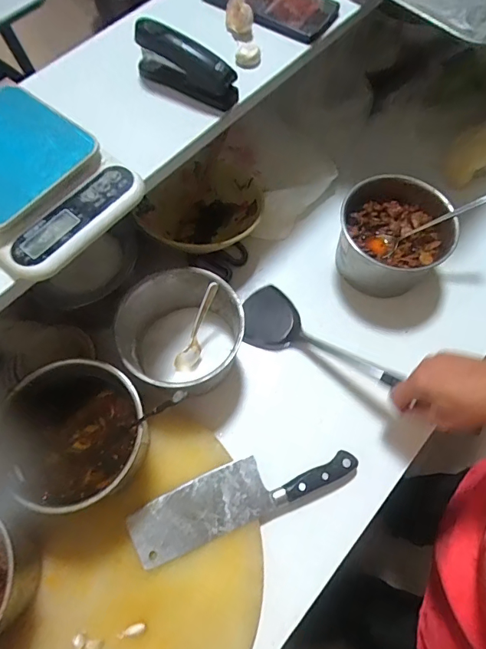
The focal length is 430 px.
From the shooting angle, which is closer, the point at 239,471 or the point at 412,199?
the point at 239,471

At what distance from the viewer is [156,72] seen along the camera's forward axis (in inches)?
18.50

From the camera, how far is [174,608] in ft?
1.570

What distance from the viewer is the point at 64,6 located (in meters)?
1.608

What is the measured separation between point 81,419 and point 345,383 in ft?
1.112

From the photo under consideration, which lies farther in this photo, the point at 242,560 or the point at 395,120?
the point at 395,120

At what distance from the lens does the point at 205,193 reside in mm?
691

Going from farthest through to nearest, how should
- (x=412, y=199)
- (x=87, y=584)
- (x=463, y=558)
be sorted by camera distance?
1. (x=412, y=199)
2. (x=463, y=558)
3. (x=87, y=584)

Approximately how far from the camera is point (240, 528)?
513 millimetres

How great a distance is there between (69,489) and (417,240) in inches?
21.48

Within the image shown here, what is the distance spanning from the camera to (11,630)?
1.519 feet

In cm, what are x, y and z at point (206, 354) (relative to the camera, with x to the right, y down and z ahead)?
(-5.0, 4.2, 59.6)

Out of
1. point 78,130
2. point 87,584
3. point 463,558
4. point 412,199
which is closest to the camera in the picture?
point 78,130

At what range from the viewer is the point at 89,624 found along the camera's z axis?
47.1cm

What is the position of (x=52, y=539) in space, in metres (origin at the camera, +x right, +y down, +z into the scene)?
(-0.222, 0.250, 0.506)

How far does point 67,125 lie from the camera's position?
1.348ft

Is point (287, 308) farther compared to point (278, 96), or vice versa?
point (278, 96)

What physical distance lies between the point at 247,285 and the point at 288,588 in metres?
0.403

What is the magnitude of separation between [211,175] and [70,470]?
1.541 ft

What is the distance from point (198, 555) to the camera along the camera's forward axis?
50.2 centimetres

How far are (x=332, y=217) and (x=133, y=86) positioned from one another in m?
0.343

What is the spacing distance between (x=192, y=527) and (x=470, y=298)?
517mm

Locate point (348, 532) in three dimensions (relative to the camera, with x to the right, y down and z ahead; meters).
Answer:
(0.132, 0.260, 0.542)
